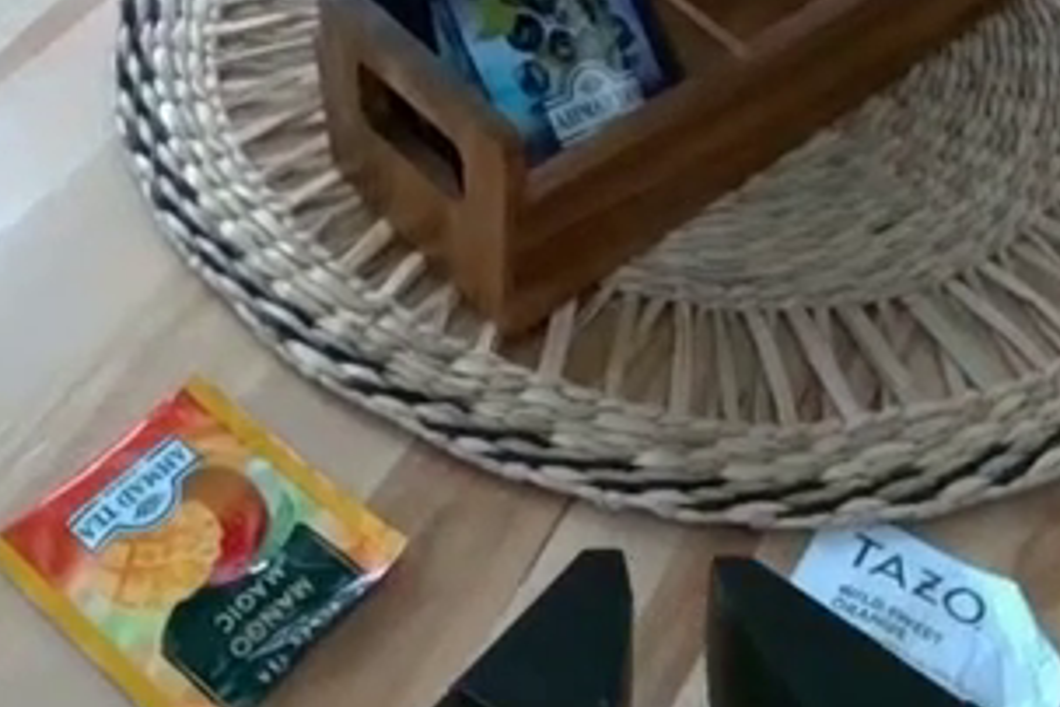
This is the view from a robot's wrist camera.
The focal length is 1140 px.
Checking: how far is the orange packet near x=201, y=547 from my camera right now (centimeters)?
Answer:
I'd say 26.3 cm.
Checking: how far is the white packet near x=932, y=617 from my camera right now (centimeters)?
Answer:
I'd say 26.5 cm.
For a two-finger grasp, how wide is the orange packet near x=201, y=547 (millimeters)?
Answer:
Probably around 65 mm.
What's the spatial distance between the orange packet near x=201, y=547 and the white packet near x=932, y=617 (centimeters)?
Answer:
About 17.1 cm, straight-line.
